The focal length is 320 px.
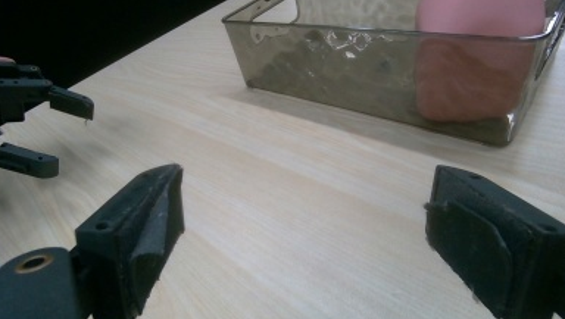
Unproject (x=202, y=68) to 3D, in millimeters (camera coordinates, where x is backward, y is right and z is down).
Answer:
(-434, -110, -125)

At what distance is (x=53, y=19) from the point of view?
2.207 feet

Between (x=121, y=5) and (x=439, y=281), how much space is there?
3.043 ft

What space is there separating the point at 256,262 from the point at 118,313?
13.8 cm

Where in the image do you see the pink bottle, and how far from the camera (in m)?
(477,27), 0.186 m

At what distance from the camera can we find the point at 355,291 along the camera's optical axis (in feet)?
0.57

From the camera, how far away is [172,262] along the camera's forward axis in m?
0.21

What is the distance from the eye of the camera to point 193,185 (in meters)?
0.26

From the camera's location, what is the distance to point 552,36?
0.18m

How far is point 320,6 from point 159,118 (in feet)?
0.79

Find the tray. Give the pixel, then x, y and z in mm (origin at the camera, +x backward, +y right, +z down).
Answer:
(375, 71), at (-236, 69, -65)

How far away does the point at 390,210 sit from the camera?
0.20 metres

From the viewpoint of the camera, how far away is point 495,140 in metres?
0.22

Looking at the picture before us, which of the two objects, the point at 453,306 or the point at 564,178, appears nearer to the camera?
the point at 453,306

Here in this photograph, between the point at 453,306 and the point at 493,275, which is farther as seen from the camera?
the point at 453,306

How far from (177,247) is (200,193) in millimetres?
49

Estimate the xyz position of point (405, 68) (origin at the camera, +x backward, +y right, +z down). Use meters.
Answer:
(-0.219, 0.084, -0.062)

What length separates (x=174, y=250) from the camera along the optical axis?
220mm

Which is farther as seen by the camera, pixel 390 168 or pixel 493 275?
pixel 390 168
